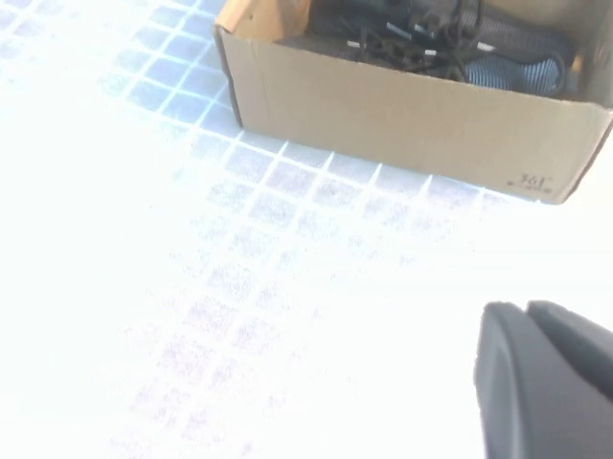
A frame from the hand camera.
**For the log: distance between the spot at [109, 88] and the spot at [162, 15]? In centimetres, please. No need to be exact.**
A straight line from the spot at [109, 88] to the spot at [162, 15] would be 12 cm long.

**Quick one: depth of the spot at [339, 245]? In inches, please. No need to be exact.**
Relative to the camera, the spot at [339, 245] sits at a depth of 20 in.

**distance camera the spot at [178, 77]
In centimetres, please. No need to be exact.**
The depth of the spot at [178, 77] is 63 cm.

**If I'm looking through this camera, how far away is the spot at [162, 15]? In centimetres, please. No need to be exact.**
The distance between the lens and the spot at [162, 15] is 68 cm.

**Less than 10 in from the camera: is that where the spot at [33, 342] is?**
No

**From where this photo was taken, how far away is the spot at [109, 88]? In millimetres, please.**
Relative to the camera, the spot at [109, 88] sits at a depth of 631 mm.

